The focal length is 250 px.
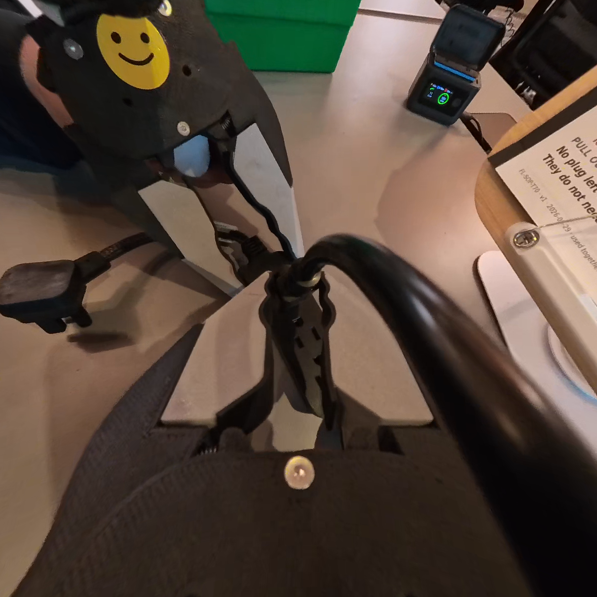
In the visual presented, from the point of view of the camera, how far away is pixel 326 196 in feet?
0.86

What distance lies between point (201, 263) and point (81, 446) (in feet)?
0.41

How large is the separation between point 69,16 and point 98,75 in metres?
0.02

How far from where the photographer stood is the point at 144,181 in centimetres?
12.8

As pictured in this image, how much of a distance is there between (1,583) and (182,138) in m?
0.23

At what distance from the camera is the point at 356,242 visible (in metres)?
0.06

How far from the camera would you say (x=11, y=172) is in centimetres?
20.4

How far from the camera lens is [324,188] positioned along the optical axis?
266 millimetres

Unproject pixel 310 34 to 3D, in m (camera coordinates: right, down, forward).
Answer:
(0.014, -0.315, 0.301)

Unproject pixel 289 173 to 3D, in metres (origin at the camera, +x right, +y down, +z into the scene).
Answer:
(-0.006, -0.078, 0.157)

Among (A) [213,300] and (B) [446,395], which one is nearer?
(B) [446,395]

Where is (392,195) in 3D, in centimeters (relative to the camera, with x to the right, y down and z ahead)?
(10.4, -11.6, 28.2)

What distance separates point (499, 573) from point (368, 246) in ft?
0.20

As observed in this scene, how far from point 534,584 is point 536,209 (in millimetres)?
193

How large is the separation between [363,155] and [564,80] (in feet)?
6.53

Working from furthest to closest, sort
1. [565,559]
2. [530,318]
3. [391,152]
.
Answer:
[391,152] → [530,318] → [565,559]

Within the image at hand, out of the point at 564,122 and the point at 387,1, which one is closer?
the point at 564,122

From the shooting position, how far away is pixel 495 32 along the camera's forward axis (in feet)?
1.02

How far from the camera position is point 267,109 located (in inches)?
5.48

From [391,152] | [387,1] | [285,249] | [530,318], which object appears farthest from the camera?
[387,1]

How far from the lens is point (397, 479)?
0.160 feet

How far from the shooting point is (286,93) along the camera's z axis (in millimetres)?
317
